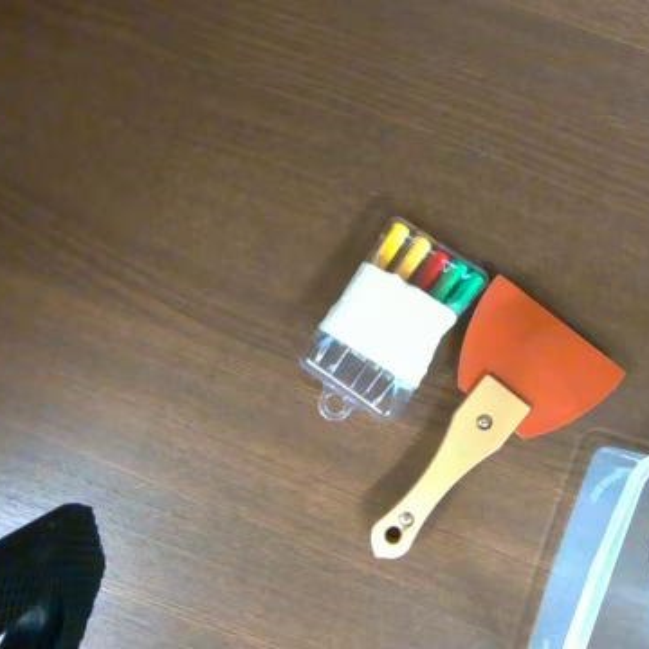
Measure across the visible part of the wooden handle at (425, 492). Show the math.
Real size ≈ 12.7 cm
Endpoints: (376, 553), (508, 392)
Apparent size = √((508 − 376)² + (553 − 392)²) = 208 px
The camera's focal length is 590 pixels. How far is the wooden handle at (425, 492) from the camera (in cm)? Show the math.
Distance = focal length × real size / apparent size = 590 × 12.7 / 208 = 36.0 cm
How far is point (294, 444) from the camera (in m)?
0.378
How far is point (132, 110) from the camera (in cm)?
39.9
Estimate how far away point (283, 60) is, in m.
0.395
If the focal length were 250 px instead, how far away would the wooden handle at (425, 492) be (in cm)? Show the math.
Distance = focal length × real size / apparent size = 250 × 12.7 / 208 = 15.3 cm
